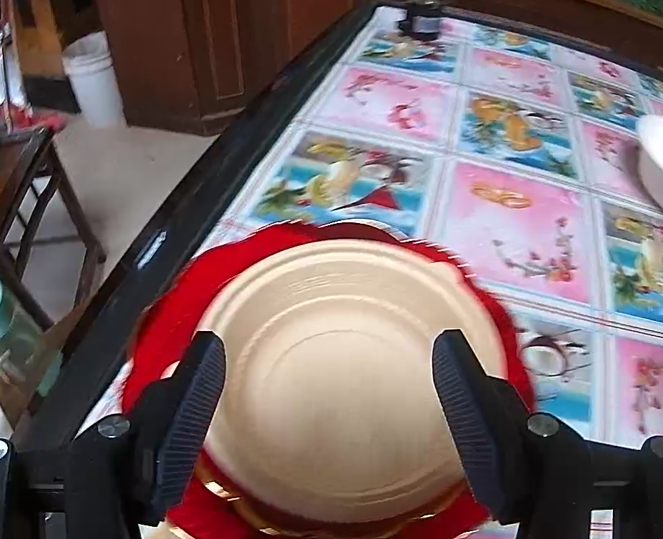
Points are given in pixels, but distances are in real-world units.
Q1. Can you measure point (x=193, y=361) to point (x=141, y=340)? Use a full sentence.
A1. Point (x=193, y=361) and point (x=141, y=340) sit about 13.3 cm from each other.

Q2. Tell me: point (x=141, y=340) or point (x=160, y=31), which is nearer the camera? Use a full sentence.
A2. Checking point (x=141, y=340) against point (x=160, y=31), the one with less depth is point (x=141, y=340).

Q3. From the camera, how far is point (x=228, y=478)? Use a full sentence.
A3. The camera is separated from point (x=228, y=478) by 17.8 cm.

